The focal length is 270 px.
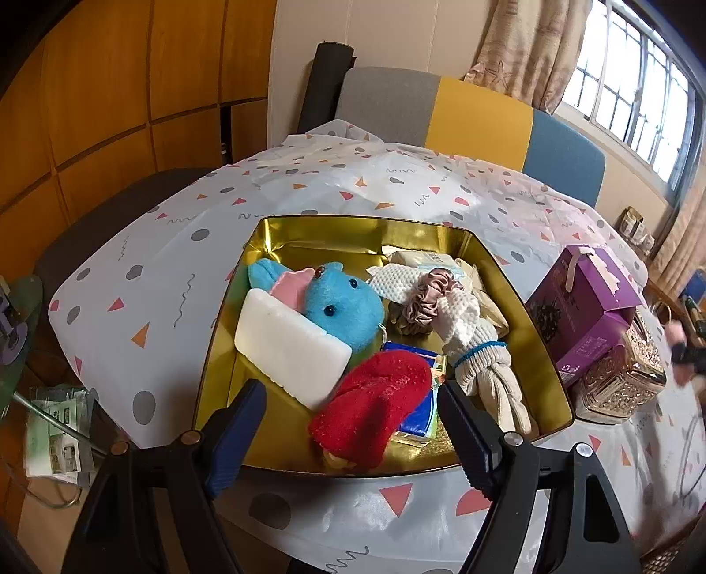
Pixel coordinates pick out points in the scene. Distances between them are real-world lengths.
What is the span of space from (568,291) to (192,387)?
36.1 cm

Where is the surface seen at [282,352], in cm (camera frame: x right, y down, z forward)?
(-5.0, 3.1, 19.1)

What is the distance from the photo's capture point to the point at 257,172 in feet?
1.820

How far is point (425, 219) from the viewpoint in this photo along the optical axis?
0.431 m

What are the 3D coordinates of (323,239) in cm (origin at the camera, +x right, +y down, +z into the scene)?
(-3.5, -8.8, 33.9)

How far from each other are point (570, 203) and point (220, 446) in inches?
40.45

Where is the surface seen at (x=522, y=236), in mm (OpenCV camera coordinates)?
(390, -164, 512)

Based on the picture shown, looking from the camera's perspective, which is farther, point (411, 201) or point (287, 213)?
point (411, 201)

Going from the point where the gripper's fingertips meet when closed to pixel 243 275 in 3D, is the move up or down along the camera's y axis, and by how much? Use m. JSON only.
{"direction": "up", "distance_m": 0.067}

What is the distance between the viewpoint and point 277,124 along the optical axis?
1.192 meters

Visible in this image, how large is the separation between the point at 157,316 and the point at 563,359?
420mm

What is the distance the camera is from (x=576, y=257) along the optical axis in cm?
19.3

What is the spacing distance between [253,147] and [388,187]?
3.593ft

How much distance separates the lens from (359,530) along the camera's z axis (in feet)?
0.459

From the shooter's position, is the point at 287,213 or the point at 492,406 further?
the point at 287,213

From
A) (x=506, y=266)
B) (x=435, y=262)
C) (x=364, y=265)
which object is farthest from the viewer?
(x=506, y=266)

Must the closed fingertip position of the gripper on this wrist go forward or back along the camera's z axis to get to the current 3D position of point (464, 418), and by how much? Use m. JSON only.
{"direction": "back", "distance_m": 0.049}

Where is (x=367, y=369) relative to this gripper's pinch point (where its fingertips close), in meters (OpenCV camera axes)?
(0.011, 0.004, 0.040)

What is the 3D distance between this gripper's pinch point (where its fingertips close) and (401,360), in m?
0.055

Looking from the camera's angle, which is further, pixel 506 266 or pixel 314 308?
pixel 506 266

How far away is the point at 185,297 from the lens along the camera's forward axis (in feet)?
0.881

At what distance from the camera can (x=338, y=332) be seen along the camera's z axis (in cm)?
19.6

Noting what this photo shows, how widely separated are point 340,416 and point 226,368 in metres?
0.106

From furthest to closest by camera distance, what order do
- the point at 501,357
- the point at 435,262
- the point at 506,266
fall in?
the point at 506,266, the point at 435,262, the point at 501,357

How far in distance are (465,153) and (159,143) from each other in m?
1.108

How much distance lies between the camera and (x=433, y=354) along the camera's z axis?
8.17 inches

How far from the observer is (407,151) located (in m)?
0.768
